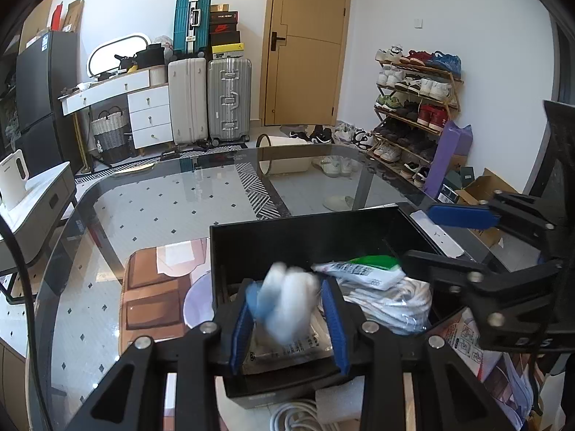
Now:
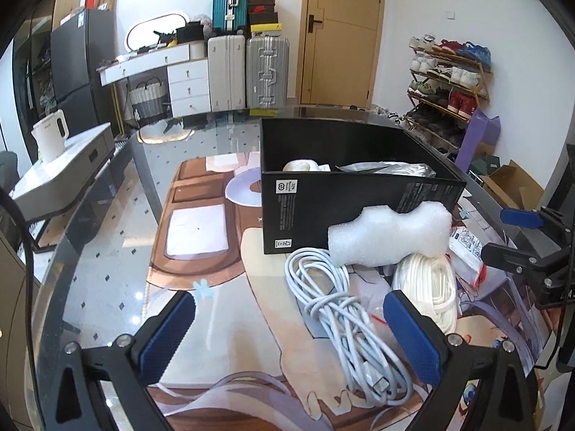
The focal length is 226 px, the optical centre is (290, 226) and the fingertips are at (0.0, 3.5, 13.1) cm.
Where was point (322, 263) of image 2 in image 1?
[311, 422]
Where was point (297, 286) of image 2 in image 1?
out of view
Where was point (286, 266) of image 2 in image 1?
[271, 425]
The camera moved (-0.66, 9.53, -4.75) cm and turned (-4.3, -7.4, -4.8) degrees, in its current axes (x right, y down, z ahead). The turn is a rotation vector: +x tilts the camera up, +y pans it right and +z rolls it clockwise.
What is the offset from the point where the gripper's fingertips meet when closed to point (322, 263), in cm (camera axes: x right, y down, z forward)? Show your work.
In image 1: (311, 422)
Lens distortion: too large to triangulate
Depth by eye ≈ 16.5 cm
Right of the camera = (x − centre x) × depth ÷ focal length = (322 − 290) × 16.5 ÷ 226 = 2.3 cm
Down from the camera = (y − centre y) × depth ÷ focal length = (263 − 226) × 16.5 ÷ 226 = 2.7 cm
Offset = (right, down, depth) − fingertips = (2.3, 2.7, 16.5) − (0.0, 3.5, 13.1) = (2.3, -0.8, 3.4) cm
Between the fingers? no
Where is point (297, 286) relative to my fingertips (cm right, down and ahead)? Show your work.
In image 1: out of view, so can't triangulate
Depth by eye ≈ 14.7 cm
Right of the camera = (x − centre x) × depth ÷ focal length = (297 − 290) × 14.7 ÷ 226 = 0.5 cm
Down from the camera = (y − centre y) × depth ÷ focal length = (286 − 226) × 14.7 ÷ 226 = 3.9 cm
Offset = (right, down, depth) − fingertips = (0.5, 3.9, 14.7) − (0.0, 3.5, 13.1) = (0.5, 0.4, 1.6) cm
Between the fingers? maybe
